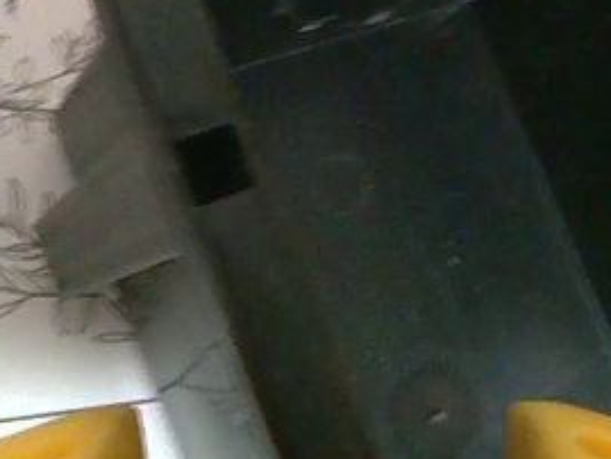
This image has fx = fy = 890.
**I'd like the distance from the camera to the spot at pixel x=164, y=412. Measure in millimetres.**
159 mm

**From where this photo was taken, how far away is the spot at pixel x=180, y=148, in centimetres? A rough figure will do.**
9 cm

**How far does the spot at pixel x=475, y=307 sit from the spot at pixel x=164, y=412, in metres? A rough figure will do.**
0.07 m

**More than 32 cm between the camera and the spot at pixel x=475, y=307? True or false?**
False

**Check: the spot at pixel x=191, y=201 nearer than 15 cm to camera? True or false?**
True

